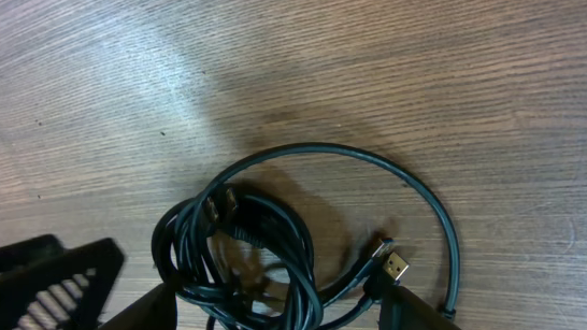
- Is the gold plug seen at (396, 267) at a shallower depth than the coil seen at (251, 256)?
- Yes.
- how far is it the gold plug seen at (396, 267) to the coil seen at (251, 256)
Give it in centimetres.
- About 9.8 centimetres apart.
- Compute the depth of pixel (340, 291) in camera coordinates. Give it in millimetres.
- I'd estimate 219 millimetres.
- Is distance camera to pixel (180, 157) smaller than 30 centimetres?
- Yes.
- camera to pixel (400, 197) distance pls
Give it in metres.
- Approximately 0.201 metres.
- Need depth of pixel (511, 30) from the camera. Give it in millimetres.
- Approximately 164 millimetres.
